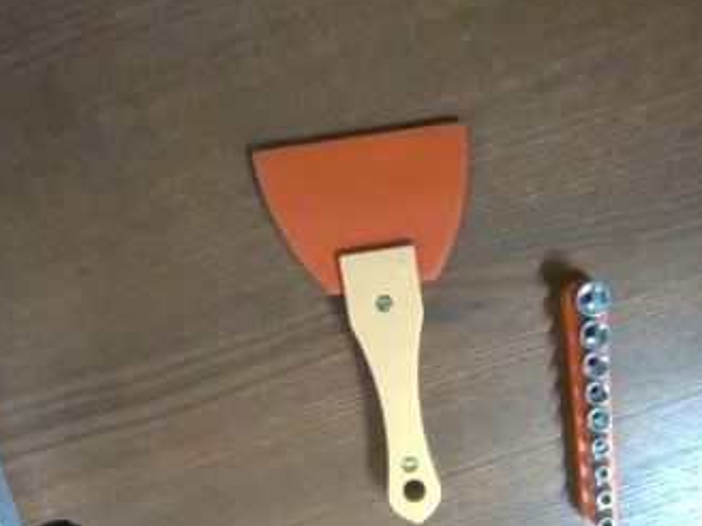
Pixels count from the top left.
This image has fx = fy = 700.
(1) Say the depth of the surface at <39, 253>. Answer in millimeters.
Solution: 341 millimeters
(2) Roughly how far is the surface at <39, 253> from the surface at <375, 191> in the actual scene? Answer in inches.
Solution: 6.3 inches
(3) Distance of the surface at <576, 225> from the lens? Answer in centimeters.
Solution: 32.6 centimeters
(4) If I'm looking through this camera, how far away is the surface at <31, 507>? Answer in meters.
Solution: 0.344 meters
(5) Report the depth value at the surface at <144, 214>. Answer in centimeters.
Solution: 33.8 centimeters
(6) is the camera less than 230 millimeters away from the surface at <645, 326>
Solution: no
